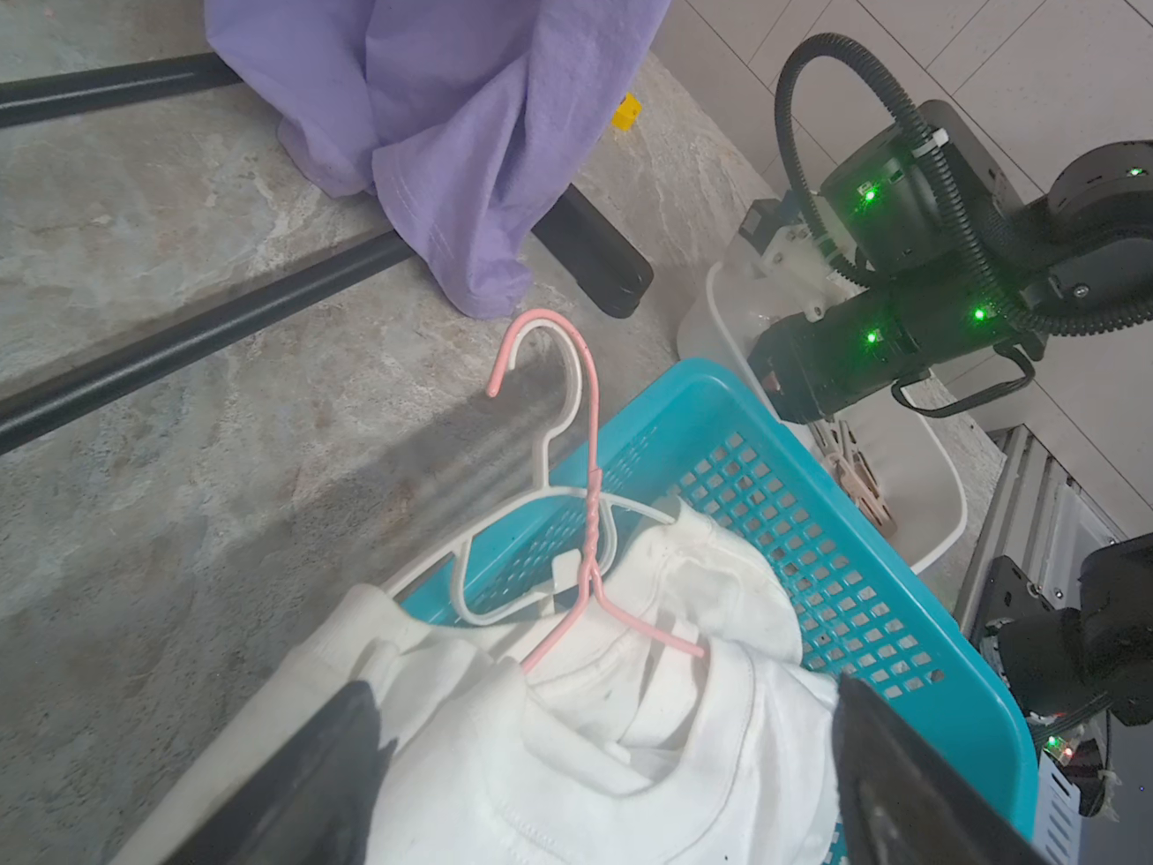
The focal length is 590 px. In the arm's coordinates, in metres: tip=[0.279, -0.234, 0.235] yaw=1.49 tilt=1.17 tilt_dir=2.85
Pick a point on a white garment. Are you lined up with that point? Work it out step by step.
White garment: pixel (501, 786)
Spot straight below the gripper: (456, 761)
Gap right in the picture ~ 0.016 m
Gap up in the picture ~ -0.005 m
Picture right, in the arm's axes = (cos(yaw), sin(yaw)) = (cos(1.49), sin(1.49)) = (0.081, 0.997)
Picture up, in the arm's axes = (-sin(yaw), cos(yaw)) = (-0.997, 0.081)
Move = gap right * picture right + gap up * picture up = 0.016 * (0.081, 0.997) + (-0.005) * (-0.997, 0.081) = (0.006, 0.016) m
Goal = tip + move = (0.279, -0.234) + (0.006, 0.016) = (0.285, -0.218) m
Length of the move = sqrt(0.006**2 + 0.016**2) = 0.017 m
Lined up (within 0.02 m)? 0.017 < 0.02, so yes
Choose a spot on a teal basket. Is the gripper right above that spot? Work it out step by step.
Teal basket: pixel (695, 440)
Spot straight below the gripper: (456, 761)
Gap right in the picture ~ 0.131 m
Gap up in the picture ~ 0.158 m
Picture right, in the arm's axes = (cos(yaw), sin(yaw)) = (cos(1.49), sin(1.49)) = (0.081, 0.997)
Picture up, in the arm's axes = (-sin(yaw), cos(yaw)) = (-0.997, 0.081)
Move = gap right * picture right + gap up * picture up = 0.131 * (0.081, 0.997) + 0.158 * (-0.997, 0.081) = (-0.147, 0.143) m
Goal = tip + move = (0.279, -0.234) + (-0.147, 0.143) = (0.132, -0.091) m
Length of the move = sqrt((-0.147)**2 + 0.143**2) = 0.205 m
Lined up (within 0.02 m)? 0.205 >= 0.02, so no
